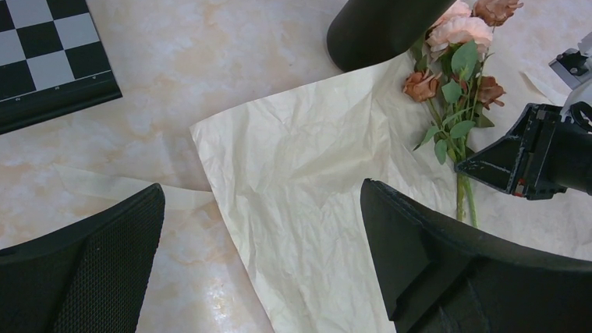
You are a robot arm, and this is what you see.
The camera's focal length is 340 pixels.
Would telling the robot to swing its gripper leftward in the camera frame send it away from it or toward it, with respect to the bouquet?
Away from it
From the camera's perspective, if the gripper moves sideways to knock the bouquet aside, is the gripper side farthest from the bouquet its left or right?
Left
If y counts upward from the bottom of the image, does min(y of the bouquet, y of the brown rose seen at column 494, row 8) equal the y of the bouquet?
Yes
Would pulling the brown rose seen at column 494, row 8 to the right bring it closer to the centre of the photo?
No
